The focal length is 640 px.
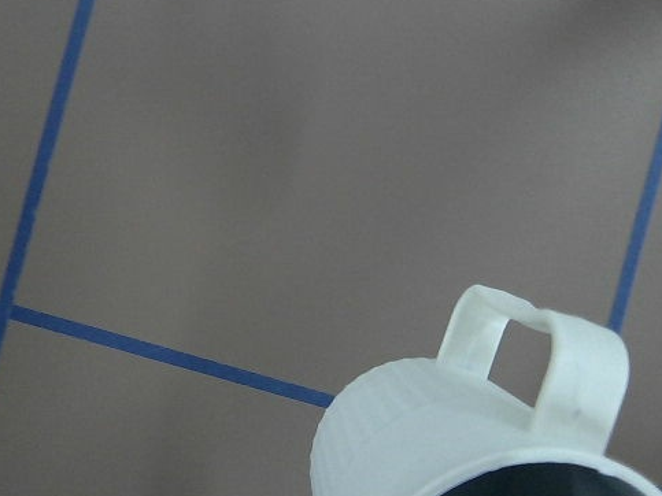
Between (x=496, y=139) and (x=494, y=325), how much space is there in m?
0.218

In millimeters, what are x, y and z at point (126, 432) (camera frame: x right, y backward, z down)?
(-133, -408, 120)

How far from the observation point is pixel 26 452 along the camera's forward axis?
40.2 centimetres

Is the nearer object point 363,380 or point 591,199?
point 363,380

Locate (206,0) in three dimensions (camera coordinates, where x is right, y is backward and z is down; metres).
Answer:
(-0.081, -0.413, -0.161)

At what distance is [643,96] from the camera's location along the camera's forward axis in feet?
1.444

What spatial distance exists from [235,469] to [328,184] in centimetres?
19.7

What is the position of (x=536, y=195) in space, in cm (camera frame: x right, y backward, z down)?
(13.6, -43.3, -3.5)

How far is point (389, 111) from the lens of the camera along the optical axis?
42.4cm

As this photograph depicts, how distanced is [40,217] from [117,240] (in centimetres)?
5.1

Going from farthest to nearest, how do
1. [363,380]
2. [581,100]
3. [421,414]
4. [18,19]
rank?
[581,100] → [18,19] → [363,380] → [421,414]

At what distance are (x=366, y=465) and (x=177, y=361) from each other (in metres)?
0.278

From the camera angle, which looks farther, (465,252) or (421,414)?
(465,252)

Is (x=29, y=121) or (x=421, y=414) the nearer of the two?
(x=421, y=414)

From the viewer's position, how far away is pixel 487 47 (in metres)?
0.430

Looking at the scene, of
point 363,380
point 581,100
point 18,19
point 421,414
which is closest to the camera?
point 421,414

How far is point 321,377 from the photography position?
0.420 m

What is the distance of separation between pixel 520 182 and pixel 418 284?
0.095 meters

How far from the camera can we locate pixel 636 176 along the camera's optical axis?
440mm

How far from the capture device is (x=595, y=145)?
1.434ft

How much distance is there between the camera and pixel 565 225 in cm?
43.5

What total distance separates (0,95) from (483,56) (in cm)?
31.6

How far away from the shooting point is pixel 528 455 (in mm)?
144
